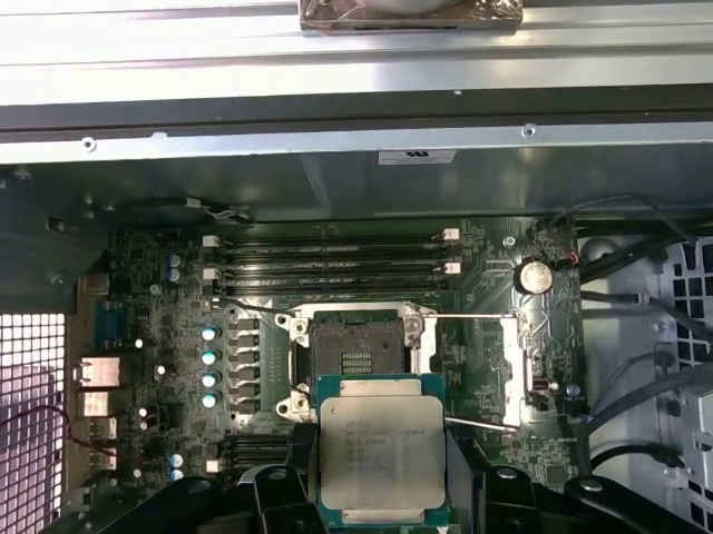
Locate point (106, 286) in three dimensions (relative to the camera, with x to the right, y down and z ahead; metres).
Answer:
(-0.146, 0.009, 0.260)

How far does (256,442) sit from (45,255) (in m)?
0.157

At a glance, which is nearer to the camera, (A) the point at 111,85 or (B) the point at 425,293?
(B) the point at 425,293

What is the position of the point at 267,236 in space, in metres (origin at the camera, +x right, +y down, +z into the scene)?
(-0.055, -0.023, 0.286)

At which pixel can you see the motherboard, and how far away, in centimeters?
(167, 367), 27.9 centimeters

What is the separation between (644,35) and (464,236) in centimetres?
19.6

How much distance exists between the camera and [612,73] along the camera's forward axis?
0.997 ft

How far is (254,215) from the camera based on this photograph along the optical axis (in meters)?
0.282

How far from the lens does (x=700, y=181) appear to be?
0.216m

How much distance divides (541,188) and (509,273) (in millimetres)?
72

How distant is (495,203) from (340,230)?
96 millimetres

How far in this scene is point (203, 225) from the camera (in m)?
0.286

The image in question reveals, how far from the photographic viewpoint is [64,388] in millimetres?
244

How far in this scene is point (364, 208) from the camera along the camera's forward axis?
0.261 metres

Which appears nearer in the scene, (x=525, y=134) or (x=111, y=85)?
(x=525, y=134)

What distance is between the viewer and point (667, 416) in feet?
0.938

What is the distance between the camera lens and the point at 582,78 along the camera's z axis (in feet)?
0.999

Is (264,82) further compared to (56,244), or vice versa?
(264,82)
